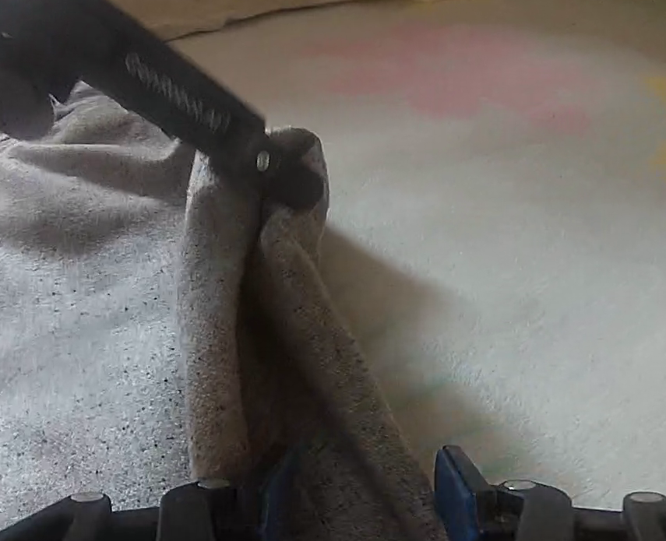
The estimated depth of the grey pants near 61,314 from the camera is 228 millimeters.
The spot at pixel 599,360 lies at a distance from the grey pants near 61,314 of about 227 millimeters.
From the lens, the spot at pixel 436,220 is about 312 millimeters away.
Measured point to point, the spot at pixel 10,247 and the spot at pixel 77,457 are 146 millimeters apart.
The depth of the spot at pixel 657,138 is 384 millimeters.
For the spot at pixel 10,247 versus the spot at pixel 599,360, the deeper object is the spot at pixel 10,247.
